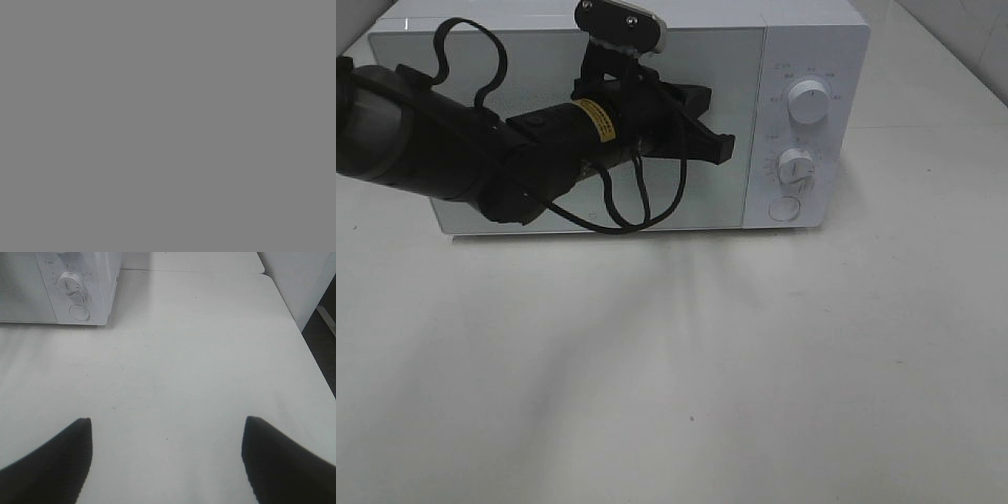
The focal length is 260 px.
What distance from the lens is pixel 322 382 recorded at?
1.500 ft

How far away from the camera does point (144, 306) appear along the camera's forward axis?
581 mm

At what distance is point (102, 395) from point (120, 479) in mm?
135

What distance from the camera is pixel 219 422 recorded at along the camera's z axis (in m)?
0.396

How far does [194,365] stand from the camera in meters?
0.471

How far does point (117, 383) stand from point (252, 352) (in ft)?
0.848

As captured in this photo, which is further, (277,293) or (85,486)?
(277,293)

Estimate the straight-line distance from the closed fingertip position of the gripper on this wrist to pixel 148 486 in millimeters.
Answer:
246

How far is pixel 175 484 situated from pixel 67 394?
8.55 inches

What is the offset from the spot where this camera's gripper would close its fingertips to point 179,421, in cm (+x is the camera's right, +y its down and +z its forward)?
(1.8, 5.0, 27.5)

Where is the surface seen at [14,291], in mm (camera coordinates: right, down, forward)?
(-263, -131, 454)

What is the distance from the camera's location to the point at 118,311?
0.565m

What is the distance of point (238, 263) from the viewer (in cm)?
72.5

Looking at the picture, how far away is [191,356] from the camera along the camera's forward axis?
48.6 centimetres

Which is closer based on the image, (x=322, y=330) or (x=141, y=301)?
(x=141, y=301)

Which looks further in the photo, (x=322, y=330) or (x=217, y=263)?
(x=322, y=330)

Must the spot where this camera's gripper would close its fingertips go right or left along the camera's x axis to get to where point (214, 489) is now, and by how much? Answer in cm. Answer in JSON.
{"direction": "right", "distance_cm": 5.9}

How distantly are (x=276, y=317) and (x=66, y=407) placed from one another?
1.512 feet

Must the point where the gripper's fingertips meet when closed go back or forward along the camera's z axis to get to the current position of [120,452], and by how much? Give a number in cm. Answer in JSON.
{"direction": "forward", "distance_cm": 24.2}

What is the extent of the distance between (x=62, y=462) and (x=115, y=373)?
370 millimetres

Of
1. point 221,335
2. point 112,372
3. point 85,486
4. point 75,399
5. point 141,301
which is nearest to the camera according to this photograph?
point 85,486

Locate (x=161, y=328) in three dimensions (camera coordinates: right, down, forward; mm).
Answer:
(-14, -79, 534)

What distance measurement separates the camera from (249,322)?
0.558 metres

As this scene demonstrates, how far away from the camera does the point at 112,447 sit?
1.201 ft

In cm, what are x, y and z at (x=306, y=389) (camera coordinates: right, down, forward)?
(23.3, 3.6, 44.6)

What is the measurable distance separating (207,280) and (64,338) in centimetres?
37.3

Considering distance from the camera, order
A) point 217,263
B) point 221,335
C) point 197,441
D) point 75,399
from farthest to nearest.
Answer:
1. point 217,263
2. point 221,335
3. point 75,399
4. point 197,441
